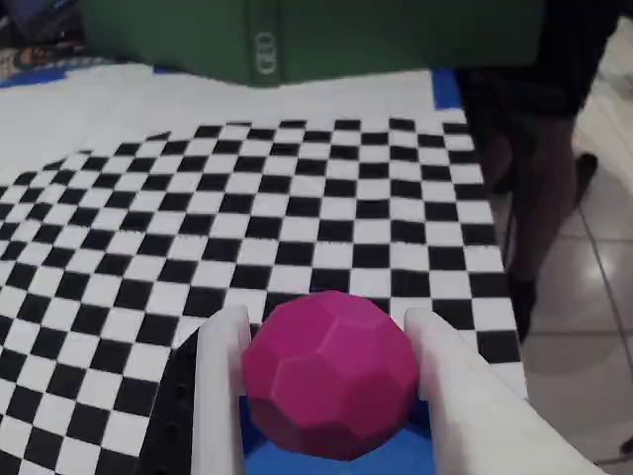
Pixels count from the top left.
Please tell me the depth of the ball @ (328,386) as seen from the camera. Give it in millimetres. Tell me briefly. Estimated at 93 mm.
Compute the depth difference, the point at (242,86) minus the point at (355,195). Give it in millimetres. Tell me briefly. The point at (242,86) is 111 mm farther back.
If you stretched a string from the ball @ (328,386) straight to the box @ (395,457), how long would it be, in millimetres? Tell me briefly. About 124 mm, straight-line.
Could you tell me how far apart the point at (211,160) and the point at (355,195) really are, in millimetres? Tell me briefly. I get 103 mm.
Which of the point at (231,156) and the box @ (395,457) is at the greater distance from the camera? Tell me briefly. Looks like the point at (231,156).
Tell me the depth offset from the point at (45,215) to the point at (418,53). Give it in millimetres. Tell me briefly. The gap is 162 mm.
How far apart, point to point, are the point at (295,109) and the point at (418,53), in millimetres? Tell me briefly. My estimate is 134 mm.
